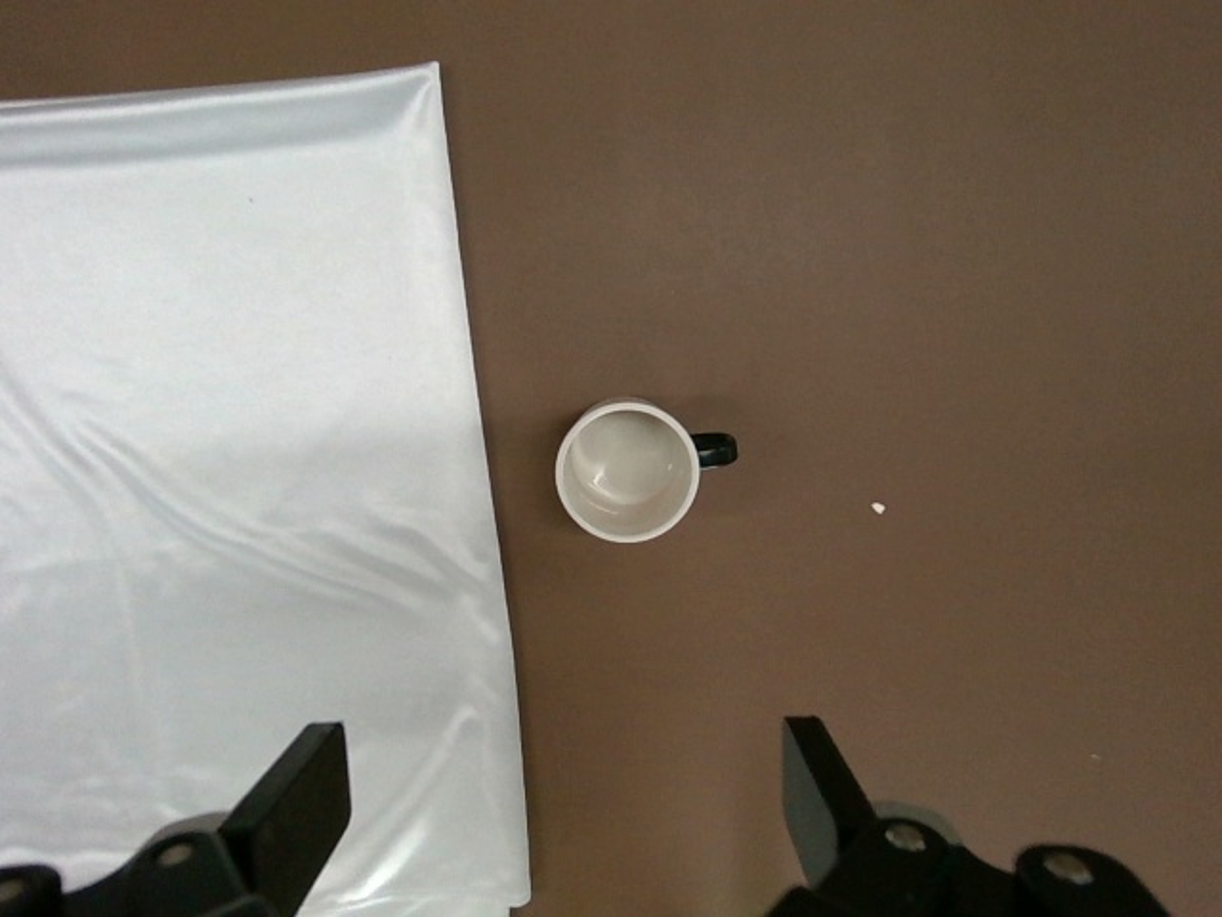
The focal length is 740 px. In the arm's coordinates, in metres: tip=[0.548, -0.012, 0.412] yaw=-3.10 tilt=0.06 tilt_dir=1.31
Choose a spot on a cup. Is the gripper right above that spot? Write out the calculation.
Cup: at (631, 463)
Where the gripper would land: (605, 448)
Error right in the image ≈ 0.020 m
Error up in the image ≈ -0.012 m
Image right, in the arm's axes = (cos(yaw), sin(yaw)) = (cos(-3.10), sin(-3.10)) = (-0.999, -0.042)
Image up, in the arm's axes = (-sin(yaw), cos(yaw)) = (0.042, -0.999)
Move = error right × image right + error up × image up = 0.020 × (-0.999, -0.042) + (-0.012) × (0.042, -0.999) = (-0.020, 0.011) m
New position = tip + move = (0.548, -0.012) + (-0.020, 0.011) = (0.528, -0.001) m
Length of the move = √((-0.020)² + 0.011²) = 0.023 m
Lined up (within 0.02 m)? 0.023 ≥ 0.02, so no
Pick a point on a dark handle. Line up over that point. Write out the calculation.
Dark handle: at (715, 447)
Where the gripper would land: (605, 448)
Error right in the image ≈ 0.079 m
Error up in the image ≈ 0.005 m
Image right, in the arm's axes = (cos(yaw), sin(yaw)) = (cos(-3.10), sin(-3.10)) = (-0.999, -0.042)
Image up, in the arm's axes = (-sin(yaw), cos(yaw)) = (0.042, -0.999)
Move = error right × image right + error up × image up = 0.079 × (-0.999, -0.042) + 0.005 × (0.042, -0.999) = (-0.079, -0.008) m
New position = tip + move = (0.548, -0.012) + (-0.079, -0.008) = (0.469, -0.020) m
Length of the move = √((-0.079)² + (-0.008)²) = 0.079 m
Lined up before the move (within 0.02 m)? 0.079 ≥ 0.02, so no
